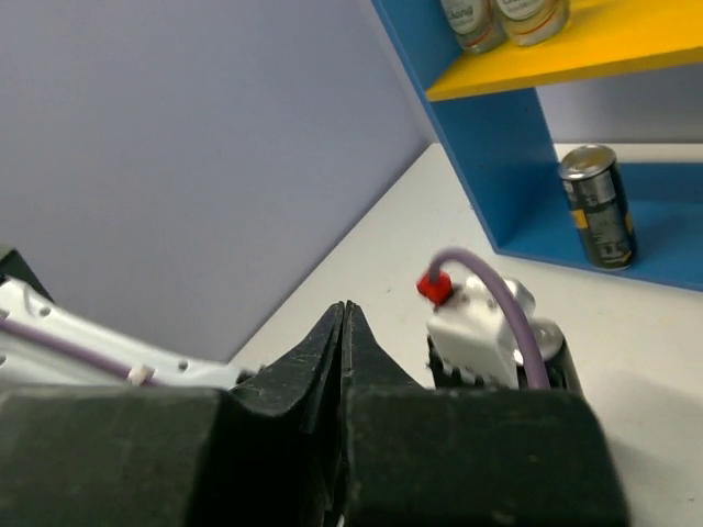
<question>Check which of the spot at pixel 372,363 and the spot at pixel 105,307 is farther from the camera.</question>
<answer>spot at pixel 105,307</answer>
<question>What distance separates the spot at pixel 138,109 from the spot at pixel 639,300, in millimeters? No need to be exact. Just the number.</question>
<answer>728</answer>
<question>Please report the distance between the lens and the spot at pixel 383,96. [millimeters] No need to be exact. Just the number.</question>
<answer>917</answer>
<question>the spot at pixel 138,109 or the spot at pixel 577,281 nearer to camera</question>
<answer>spot at pixel 577,281</answer>
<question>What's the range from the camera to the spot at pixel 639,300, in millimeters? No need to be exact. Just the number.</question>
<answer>484</answer>
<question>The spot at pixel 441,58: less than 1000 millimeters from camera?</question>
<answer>yes</answer>
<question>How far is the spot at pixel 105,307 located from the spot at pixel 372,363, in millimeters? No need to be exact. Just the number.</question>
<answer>722</answer>
